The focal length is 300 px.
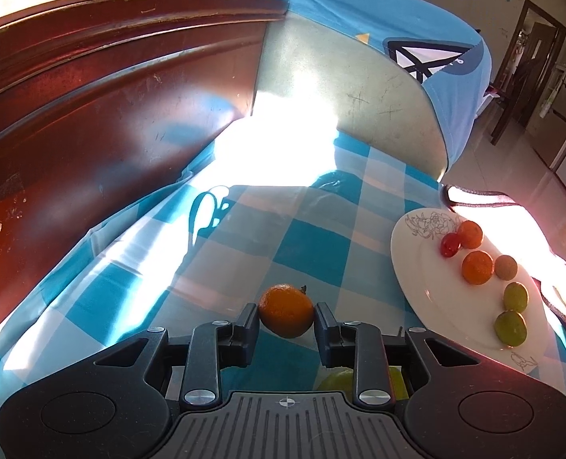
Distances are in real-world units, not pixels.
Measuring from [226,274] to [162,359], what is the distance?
13.0 centimetres

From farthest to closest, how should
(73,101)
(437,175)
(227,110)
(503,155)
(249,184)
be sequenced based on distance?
(503,155), (437,175), (227,110), (249,184), (73,101)

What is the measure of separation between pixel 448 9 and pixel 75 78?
4966mm

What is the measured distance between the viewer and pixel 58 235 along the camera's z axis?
160 mm

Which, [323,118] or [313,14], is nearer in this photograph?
[313,14]

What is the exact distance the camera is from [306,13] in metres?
0.32

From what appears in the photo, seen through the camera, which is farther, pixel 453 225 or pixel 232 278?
pixel 453 225

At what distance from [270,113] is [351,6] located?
0.659 feet

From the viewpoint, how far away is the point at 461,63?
0.943 feet

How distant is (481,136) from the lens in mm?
1840

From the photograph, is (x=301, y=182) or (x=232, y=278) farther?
(x=301, y=182)

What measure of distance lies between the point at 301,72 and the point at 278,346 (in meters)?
0.36

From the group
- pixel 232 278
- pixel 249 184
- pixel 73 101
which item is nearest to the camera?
pixel 73 101

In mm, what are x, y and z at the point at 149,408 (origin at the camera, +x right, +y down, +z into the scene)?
(-30, 39, 52)

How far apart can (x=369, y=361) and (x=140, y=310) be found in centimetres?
15.8

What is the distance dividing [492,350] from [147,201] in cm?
32.2

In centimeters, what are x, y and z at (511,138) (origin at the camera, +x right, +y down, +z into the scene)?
(227.6, -94.0, 223.3)

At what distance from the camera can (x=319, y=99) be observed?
39.5cm

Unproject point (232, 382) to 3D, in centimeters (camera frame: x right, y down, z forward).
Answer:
(-3.0, 8.9, 15.6)

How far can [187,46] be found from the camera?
0.685 ft

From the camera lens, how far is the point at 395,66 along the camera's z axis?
1.072 ft

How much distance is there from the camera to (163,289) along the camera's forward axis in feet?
0.63

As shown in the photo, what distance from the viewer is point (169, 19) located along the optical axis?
154 mm
